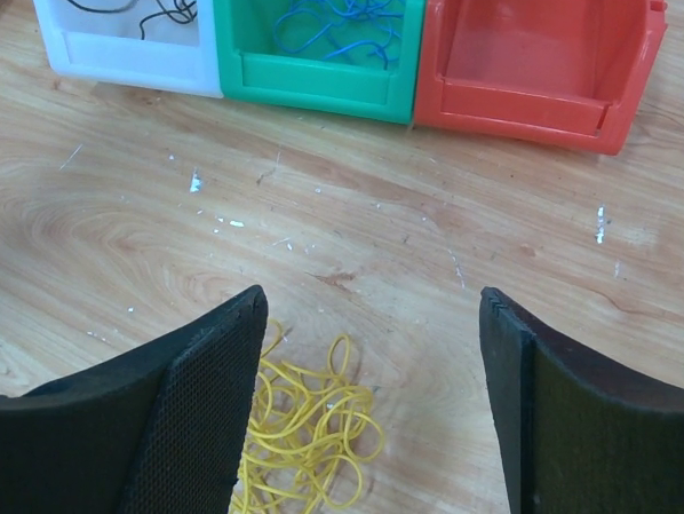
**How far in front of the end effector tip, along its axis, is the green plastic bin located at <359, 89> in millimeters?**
approximately 171 mm

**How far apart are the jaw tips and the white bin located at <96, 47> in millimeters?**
approximately 279 mm

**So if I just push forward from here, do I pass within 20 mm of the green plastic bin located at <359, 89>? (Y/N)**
N

